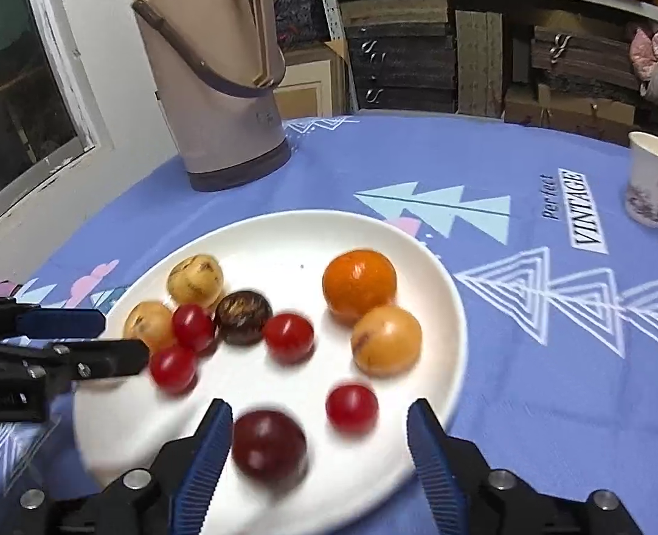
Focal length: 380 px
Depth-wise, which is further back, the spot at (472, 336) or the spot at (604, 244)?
The spot at (604, 244)
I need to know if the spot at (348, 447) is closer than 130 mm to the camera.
No
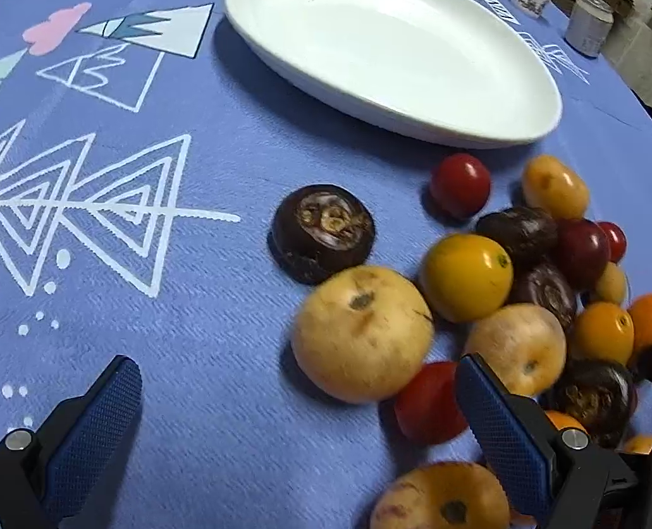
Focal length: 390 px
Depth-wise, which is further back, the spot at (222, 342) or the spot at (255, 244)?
The spot at (255, 244)
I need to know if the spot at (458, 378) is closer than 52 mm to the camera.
No
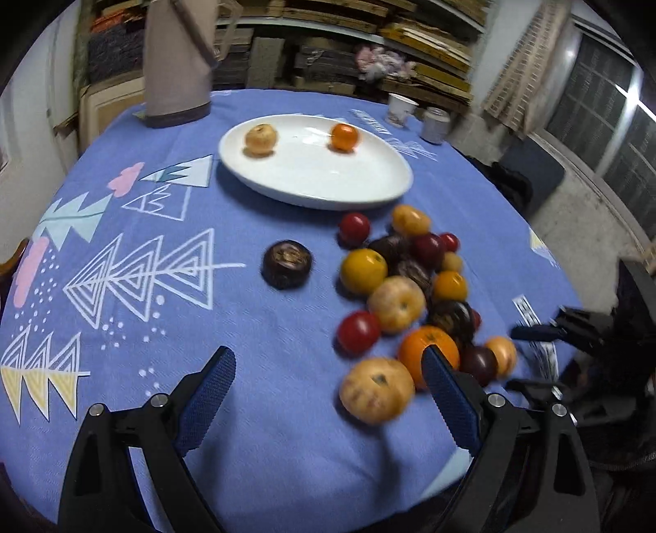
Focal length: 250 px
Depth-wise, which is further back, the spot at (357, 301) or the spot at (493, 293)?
The spot at (493, 293)
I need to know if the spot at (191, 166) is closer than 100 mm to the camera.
No
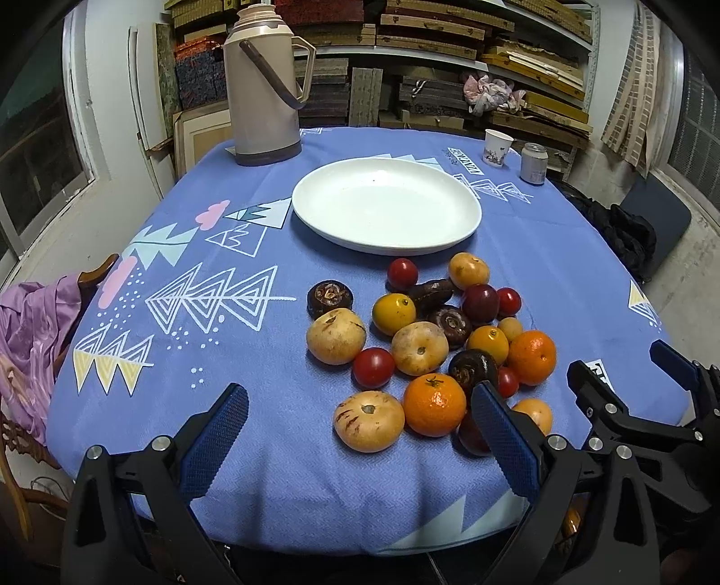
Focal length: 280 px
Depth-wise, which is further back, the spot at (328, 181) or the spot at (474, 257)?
The spot at (328, 181)
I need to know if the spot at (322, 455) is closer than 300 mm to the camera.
Yes
